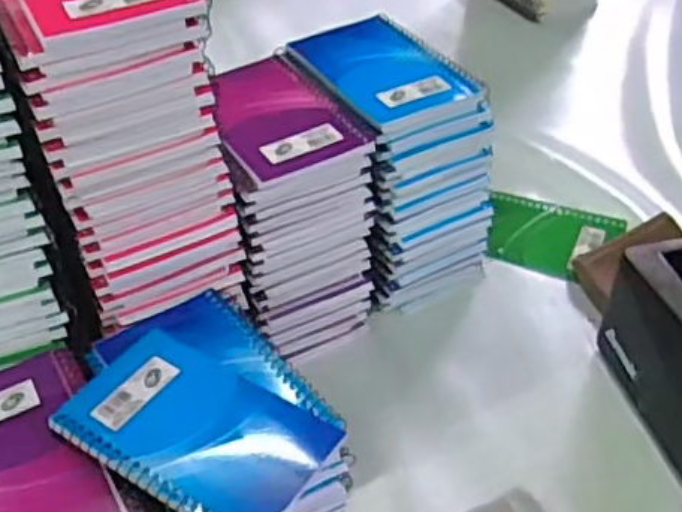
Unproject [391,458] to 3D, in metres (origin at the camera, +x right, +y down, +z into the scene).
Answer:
(0.033, 0.135, 0.560)

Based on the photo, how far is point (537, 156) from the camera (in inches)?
31.78

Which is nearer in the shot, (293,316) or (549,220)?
(293,316)

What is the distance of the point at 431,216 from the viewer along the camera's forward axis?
23.90 inches

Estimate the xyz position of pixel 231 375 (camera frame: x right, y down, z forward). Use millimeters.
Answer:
(-60, 64, 453)

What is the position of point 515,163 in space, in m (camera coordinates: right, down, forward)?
(0.166, -0.088, 0.813)

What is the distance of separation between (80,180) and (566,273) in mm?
413

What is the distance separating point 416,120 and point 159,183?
18.4 centimetres

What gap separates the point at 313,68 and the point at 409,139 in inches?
3.63

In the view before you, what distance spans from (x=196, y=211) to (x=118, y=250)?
49 mm

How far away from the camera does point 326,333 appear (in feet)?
2.01

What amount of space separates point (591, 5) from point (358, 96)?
0.59 metres

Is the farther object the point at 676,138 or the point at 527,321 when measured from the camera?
the point at 676,138

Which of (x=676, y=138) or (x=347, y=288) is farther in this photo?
(x=676, y=138)

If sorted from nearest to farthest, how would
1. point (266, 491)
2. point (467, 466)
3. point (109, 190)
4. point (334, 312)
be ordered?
point (266, 491)
point (109, 190)
point (467, 466)
point (334, 312)

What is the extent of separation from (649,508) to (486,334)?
0.542 ft

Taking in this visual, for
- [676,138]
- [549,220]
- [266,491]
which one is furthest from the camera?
[676,138]

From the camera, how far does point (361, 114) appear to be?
0.55 meters

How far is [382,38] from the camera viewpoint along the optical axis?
62.4 centimetres

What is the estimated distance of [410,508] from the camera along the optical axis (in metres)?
0.54

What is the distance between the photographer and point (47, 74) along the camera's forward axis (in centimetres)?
39.4

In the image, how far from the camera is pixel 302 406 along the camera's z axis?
44.0 centimetres

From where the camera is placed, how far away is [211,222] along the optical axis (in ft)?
1.59
